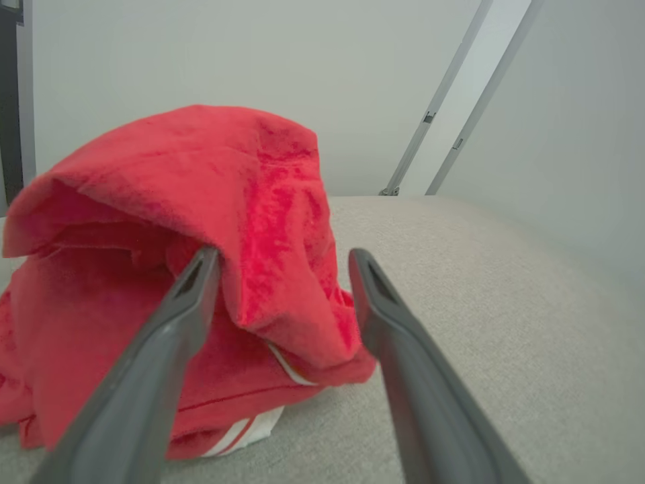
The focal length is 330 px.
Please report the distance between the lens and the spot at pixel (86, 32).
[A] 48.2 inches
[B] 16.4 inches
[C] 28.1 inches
B
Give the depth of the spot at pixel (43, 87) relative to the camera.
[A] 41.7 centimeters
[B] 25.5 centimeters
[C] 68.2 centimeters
A
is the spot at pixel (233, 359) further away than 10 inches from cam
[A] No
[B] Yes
A
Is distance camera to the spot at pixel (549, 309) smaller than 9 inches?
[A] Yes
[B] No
B
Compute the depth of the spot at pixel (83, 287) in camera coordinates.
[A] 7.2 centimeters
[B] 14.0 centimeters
B
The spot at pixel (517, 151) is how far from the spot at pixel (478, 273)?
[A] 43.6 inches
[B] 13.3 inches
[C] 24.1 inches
C
